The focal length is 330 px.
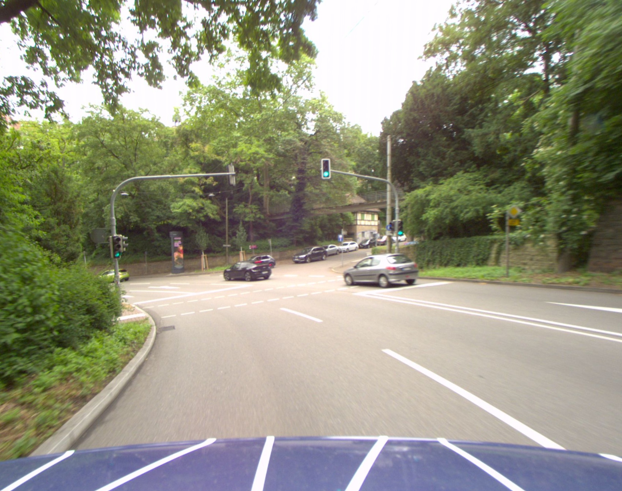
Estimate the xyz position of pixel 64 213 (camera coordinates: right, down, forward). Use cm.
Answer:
(-1273, -168, 1585)

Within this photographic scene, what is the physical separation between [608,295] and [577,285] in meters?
1.07

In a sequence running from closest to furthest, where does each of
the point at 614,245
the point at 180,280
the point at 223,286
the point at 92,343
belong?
1. the point at 92,343
2. the point at 614,245
3. the point at 223,286
4. the point at 180,280

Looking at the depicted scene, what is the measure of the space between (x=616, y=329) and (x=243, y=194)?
4191 cm

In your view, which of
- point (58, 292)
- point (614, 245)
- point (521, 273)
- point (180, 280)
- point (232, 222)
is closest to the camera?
point (58, 292)

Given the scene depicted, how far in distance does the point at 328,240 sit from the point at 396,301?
4260cm

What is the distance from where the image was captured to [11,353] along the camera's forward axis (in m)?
3.69

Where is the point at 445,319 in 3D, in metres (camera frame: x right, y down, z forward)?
(3.08, 1.77, 8.23)

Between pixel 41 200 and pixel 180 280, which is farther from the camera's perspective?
pixel 180 280

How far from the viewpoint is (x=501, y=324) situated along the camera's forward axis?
24.6ft

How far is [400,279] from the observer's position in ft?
44.5

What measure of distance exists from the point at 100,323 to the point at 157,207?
37496 millimetres

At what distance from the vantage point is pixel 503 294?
1142 cm

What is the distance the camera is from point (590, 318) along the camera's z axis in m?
7.76

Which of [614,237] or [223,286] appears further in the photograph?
[223,286]

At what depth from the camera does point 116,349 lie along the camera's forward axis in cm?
614

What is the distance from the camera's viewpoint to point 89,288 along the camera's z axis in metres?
6.92

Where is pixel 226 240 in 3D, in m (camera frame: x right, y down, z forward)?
(-11.59, -0.65, 43.72)

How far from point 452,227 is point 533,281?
8273mm

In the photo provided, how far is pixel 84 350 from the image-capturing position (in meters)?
5.37

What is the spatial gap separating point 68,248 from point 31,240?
4797 millimetres

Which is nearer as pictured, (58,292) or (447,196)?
(58,292)

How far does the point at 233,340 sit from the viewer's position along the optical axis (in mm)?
7535
